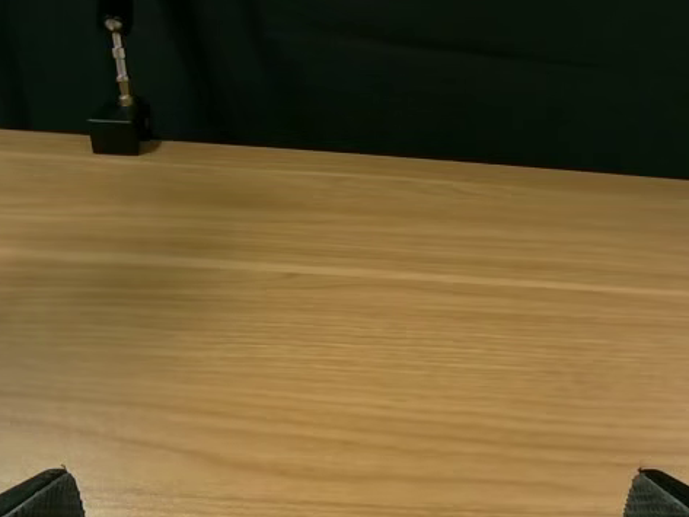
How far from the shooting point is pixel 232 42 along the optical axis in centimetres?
67.1

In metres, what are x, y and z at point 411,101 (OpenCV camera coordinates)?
(0.080, -0.186, 0.682)

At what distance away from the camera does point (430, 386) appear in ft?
1.06

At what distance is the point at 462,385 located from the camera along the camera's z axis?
32.6cm

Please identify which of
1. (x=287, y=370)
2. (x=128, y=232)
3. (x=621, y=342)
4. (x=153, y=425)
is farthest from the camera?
(x=128, y=232)

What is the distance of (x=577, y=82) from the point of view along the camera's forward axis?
65.2 cm

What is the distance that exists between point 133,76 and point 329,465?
22.48 inches

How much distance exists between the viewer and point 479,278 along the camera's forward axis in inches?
16.71

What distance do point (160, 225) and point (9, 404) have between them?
0.20 metres

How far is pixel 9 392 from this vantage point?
0.977 feet

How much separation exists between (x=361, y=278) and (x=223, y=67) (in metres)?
0.40

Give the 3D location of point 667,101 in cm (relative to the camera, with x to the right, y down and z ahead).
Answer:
(37.1, -18.0, 65.2)

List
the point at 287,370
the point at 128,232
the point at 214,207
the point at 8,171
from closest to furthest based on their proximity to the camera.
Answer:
the point at 287,370 → the point at 128,232 → the point at 214,207 → the point at 8,171

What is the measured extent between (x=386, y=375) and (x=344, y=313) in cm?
6.3

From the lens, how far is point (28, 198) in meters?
0.48

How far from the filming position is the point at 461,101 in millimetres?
676

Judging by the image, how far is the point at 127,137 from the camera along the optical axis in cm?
56.7

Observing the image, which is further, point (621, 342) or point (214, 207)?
point (214, 207)

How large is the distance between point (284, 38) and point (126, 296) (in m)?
0.41

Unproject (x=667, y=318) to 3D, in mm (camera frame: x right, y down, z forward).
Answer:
(232, 43, 398)

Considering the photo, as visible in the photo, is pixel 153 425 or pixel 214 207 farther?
pixel 214 207

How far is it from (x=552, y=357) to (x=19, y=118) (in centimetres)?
68.6

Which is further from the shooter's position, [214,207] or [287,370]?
[214,207]
